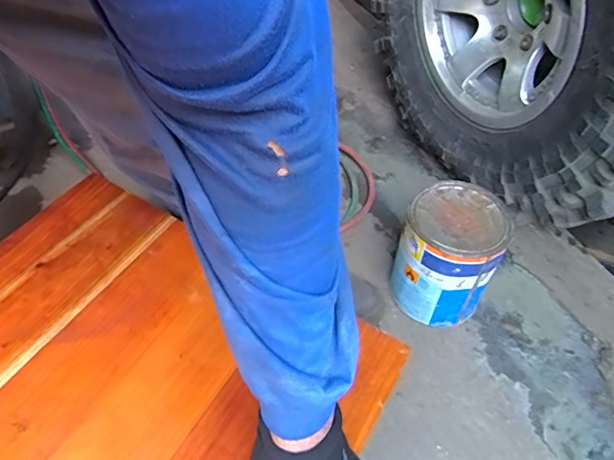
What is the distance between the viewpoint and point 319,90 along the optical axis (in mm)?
247

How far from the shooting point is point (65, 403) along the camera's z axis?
0.47 metres

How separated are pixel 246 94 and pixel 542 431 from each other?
2.435 ft

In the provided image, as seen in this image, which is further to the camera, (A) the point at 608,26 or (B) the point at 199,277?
(A) the point at 608,26

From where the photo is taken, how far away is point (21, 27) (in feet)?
1.33

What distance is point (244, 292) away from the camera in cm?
30.1

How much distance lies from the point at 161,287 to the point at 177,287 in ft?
0.06

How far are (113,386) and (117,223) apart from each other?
0.721 feet

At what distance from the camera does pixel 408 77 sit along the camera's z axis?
111.9 cm

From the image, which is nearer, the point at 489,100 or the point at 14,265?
the point at 14,265

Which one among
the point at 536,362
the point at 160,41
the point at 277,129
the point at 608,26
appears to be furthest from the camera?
the point at 536,362

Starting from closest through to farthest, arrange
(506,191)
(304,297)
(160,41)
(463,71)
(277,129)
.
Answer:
1. (160,41)
2. (277,129)
3. (304,297)
4. (506,191)
5. (463,71)

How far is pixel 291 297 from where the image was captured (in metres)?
0.29

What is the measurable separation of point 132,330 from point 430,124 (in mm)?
807

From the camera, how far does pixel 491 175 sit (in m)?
0.93

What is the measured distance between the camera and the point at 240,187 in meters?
0.26

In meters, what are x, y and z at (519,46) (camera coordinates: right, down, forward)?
(0.412, -0.356, 0.909)

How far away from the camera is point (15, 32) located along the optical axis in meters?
0.41

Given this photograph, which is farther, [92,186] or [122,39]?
[92,186]

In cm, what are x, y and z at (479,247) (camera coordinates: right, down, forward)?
(26.1, 2.6, 70.9)

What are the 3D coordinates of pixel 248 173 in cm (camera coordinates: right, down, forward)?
(-3.2, -3.1, 25.9)

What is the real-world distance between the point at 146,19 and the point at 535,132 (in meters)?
0.79

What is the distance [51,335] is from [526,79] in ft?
2.81
